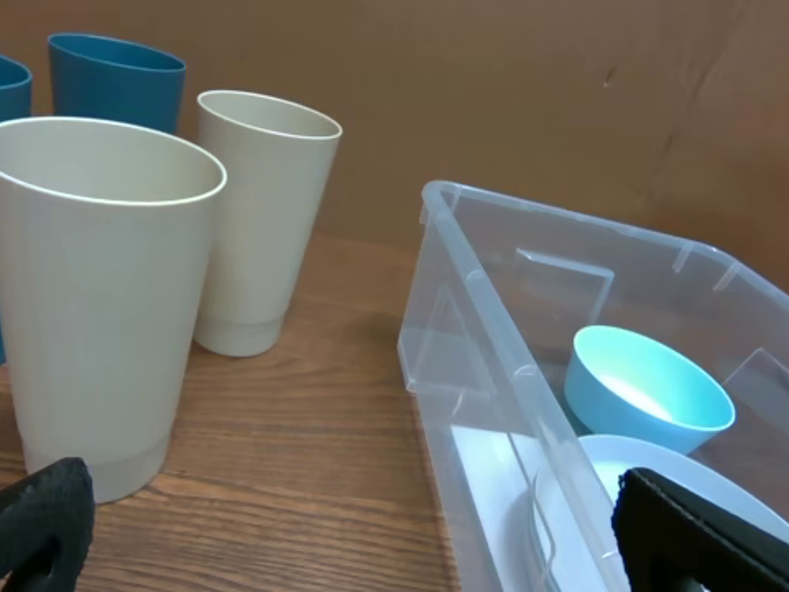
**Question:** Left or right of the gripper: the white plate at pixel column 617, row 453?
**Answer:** The answer is right.

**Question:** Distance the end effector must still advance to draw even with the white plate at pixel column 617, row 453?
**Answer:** Still 0.193 m.

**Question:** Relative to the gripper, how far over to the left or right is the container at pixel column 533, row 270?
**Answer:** Approximately 0.143 m right.

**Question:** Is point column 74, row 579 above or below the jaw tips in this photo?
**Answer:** In the photo, point column 74, row 579 is below the jaw tips.

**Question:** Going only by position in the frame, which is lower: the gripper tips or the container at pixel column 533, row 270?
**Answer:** The gripper tips are lower in the frame.

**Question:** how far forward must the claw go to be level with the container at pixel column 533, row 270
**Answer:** Still 0.334 m.

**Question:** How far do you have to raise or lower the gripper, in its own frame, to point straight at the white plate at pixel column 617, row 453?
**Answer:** You'd move 0.169 m down.

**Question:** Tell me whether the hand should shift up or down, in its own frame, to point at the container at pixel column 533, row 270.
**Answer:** Go down.

